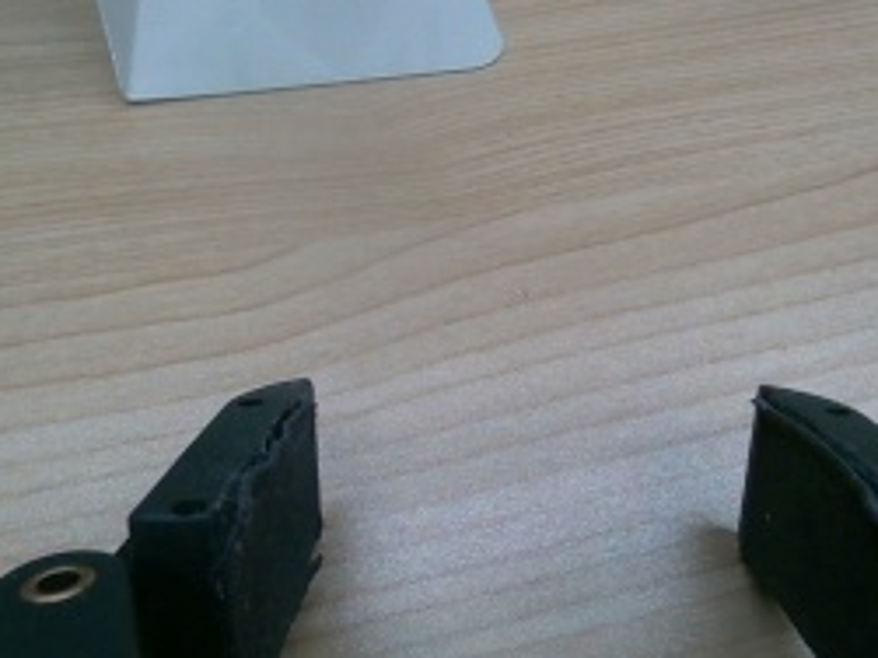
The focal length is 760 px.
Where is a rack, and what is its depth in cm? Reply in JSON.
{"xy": [295, 29], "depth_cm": 17.5}
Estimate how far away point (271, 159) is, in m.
0.153
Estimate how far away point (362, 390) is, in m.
0.121
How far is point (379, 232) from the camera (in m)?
0.141
